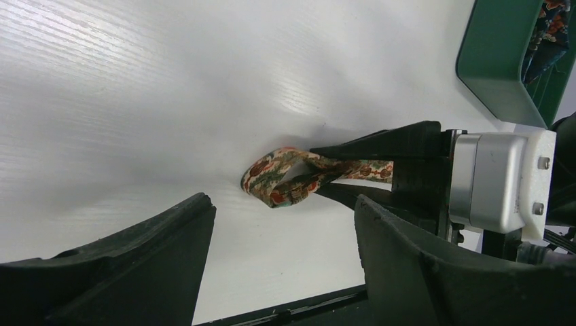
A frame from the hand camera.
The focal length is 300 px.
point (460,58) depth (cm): 43
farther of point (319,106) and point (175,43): point (319,106)
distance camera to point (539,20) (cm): 38
